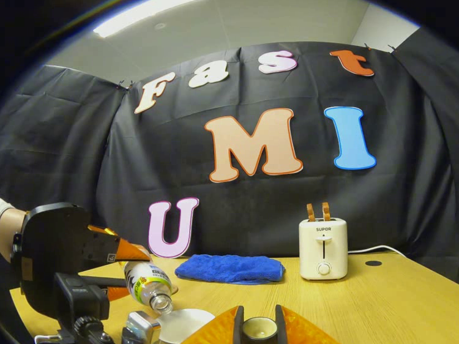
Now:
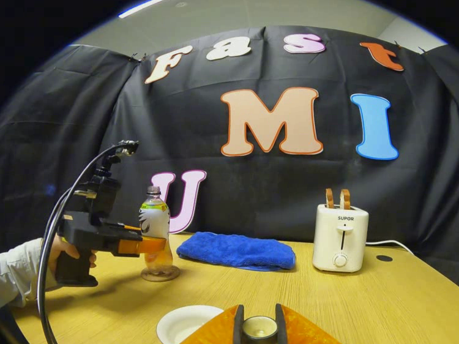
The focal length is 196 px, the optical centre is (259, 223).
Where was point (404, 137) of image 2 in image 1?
[380, 143]
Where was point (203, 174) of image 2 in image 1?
[196, 201]
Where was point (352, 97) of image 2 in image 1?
[326, 111]
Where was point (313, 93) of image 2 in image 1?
[288, 113]
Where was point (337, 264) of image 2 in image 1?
[321, 273]
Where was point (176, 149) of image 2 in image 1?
[169, 179]
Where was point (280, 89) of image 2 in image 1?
[258, 112]
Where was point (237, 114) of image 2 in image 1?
[221, 141]
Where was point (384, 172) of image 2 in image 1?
[364, 181]
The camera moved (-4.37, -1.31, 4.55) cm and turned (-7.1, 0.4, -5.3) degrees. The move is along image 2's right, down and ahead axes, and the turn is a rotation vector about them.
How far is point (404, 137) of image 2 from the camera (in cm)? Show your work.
In image 1: (380, 143)
Lens distortion: too large to triangulate
Depth ≈ 50.6 cm
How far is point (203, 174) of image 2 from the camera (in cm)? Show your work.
In image 1: (196, 201)
Lens distortion: too large to triangulate
Depth ≈ 82.0 cm
